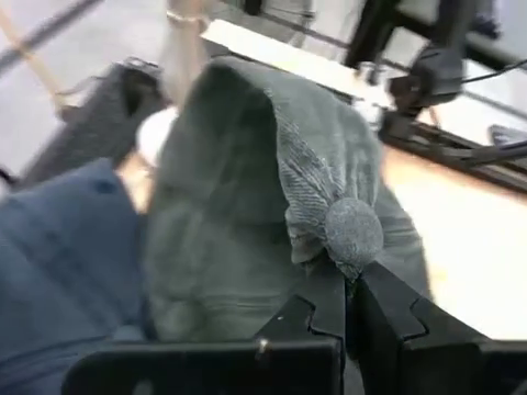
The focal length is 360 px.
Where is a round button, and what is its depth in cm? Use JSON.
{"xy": [352, 229], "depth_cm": 9.3}
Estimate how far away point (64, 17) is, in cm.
174.8
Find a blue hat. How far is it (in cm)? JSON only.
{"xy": [32, 252], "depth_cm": 14.9}
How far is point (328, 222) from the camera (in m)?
0.094
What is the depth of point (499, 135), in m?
0.685
